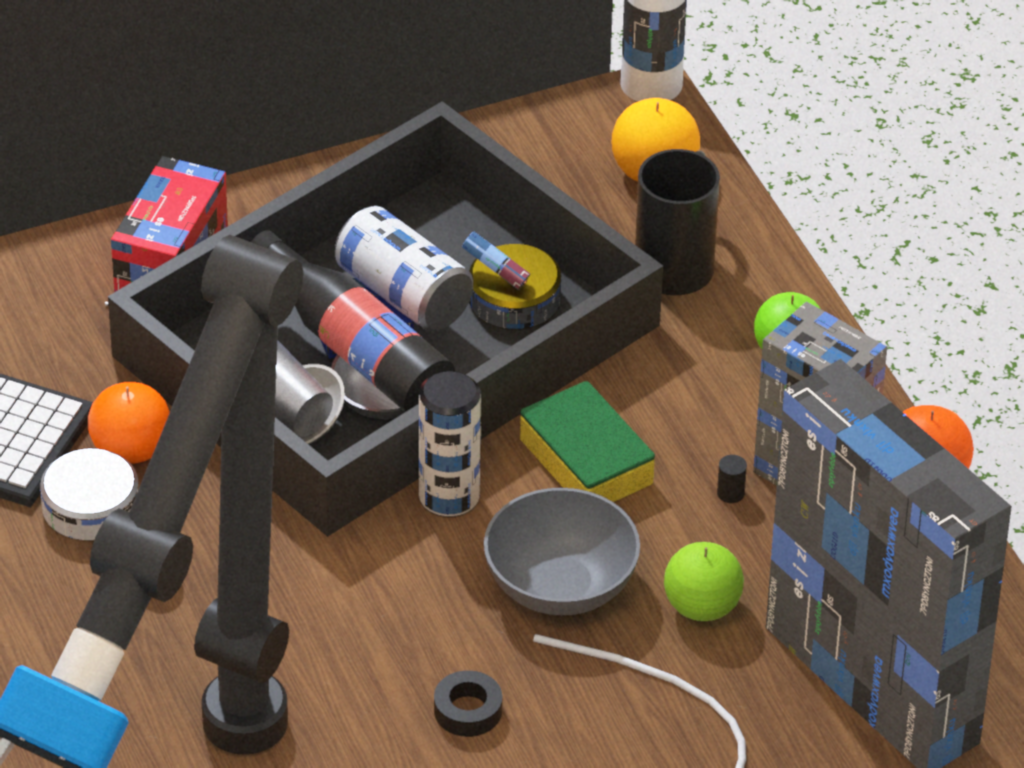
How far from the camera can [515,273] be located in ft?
13.343

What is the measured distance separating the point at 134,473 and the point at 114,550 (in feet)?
1.739

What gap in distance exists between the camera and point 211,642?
3.661m

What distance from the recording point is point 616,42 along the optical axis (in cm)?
556.1

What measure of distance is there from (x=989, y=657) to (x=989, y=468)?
138.8 centimetres

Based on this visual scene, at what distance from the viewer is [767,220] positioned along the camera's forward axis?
13.801 feet

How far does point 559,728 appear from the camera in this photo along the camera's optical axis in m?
3.757

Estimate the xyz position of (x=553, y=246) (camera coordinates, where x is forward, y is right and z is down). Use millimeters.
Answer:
(4152, 38, -127)

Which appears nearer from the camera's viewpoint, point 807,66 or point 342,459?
point 342,459

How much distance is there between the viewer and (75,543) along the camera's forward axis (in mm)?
3900

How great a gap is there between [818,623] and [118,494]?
62.2 centimetres

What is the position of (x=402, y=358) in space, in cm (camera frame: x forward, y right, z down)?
(393.8, -9.6, -2.2)

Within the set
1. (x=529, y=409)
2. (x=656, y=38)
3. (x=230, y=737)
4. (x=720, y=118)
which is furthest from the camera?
(x=720, y=118)

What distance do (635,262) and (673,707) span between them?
0.475 metres

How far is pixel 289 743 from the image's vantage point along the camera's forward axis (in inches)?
147.31

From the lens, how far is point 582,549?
3.894m

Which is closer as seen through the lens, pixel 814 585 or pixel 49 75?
pixel 814 585

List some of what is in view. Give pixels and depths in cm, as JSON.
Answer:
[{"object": "cylinder", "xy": [731, 478], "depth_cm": 392.3}, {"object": "mug", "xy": [679, 217], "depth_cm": 406.4}]
